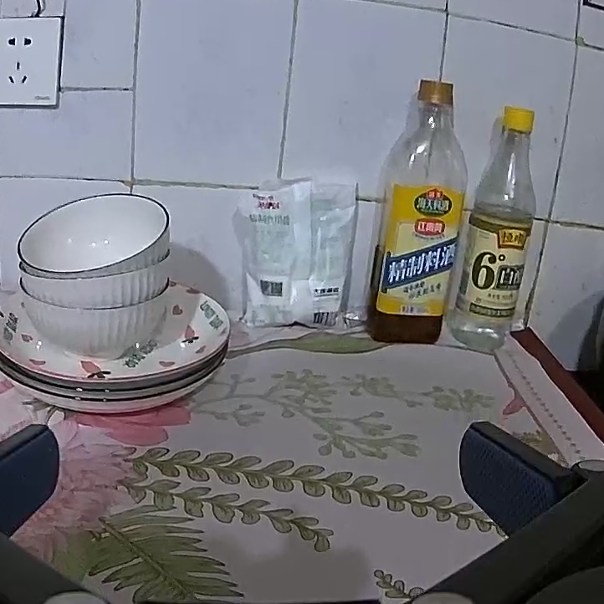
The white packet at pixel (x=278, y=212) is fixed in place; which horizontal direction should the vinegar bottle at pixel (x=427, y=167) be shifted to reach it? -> left
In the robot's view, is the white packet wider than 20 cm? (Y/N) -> N
